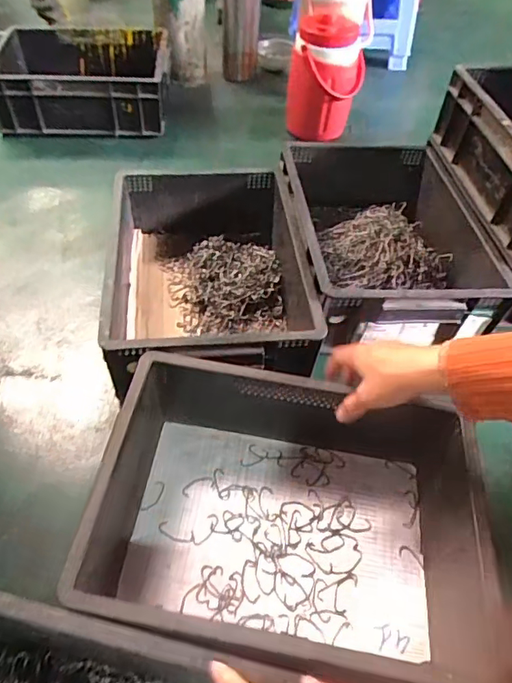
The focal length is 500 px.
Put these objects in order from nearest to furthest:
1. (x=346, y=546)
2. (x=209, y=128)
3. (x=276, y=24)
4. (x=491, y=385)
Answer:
(x=491, y=385) < (x=346, y=546) < (x=209, y=128) < (x=276, y=24)

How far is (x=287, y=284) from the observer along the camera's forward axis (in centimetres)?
71.2

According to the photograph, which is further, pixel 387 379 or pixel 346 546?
pixel 346 546

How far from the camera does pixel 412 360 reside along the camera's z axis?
40.9 cm

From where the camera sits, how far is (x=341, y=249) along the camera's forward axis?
764 millimetres

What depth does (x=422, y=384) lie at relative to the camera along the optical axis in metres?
0.407

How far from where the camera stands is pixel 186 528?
0.514m

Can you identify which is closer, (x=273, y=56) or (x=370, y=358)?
(x=370, y=358)

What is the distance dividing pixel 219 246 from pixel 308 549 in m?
0.434

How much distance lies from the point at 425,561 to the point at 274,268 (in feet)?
1.368

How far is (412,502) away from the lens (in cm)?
55.7

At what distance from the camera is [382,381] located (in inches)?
16.73

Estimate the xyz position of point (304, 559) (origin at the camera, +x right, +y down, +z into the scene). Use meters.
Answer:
(0.049, 0.221, 0.508)

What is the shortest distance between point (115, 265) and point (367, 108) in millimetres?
751

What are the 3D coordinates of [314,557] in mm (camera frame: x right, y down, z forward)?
(59, 220, 509)

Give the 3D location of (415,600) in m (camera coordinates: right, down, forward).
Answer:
(0.154, 0.251, 0.490)

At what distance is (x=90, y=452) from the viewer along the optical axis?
0.578 m

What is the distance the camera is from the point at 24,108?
37.39 inches

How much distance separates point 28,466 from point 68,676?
0.236 metres

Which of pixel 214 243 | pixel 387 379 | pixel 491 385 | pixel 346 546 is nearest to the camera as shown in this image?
pixel 491 385

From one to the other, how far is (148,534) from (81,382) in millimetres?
230

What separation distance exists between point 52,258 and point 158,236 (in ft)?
0.556

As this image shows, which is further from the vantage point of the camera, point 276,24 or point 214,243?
point 276,24
